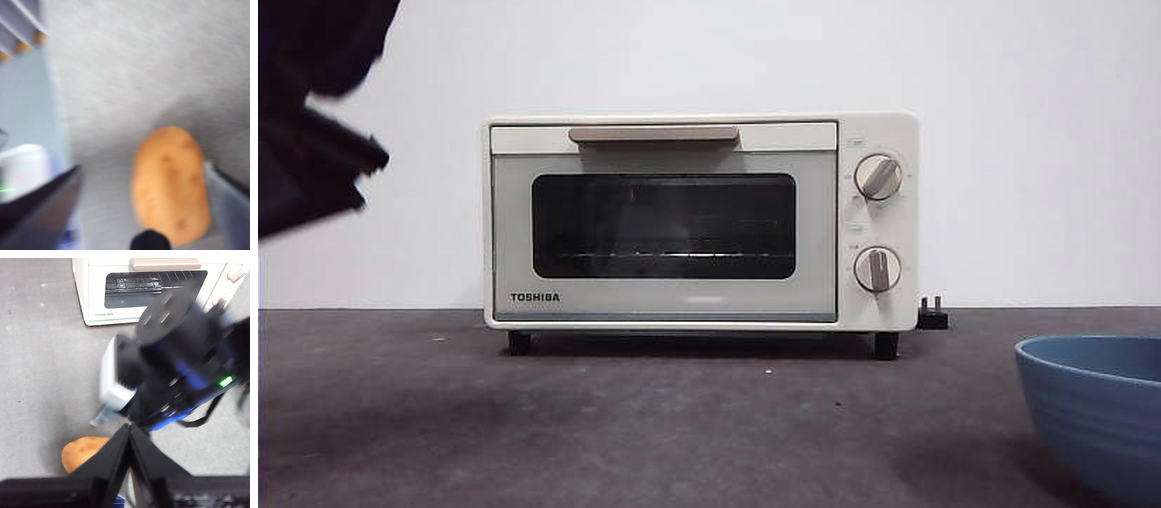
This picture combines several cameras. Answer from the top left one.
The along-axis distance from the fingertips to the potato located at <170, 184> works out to 0.021 meters.
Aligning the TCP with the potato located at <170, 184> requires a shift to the right.
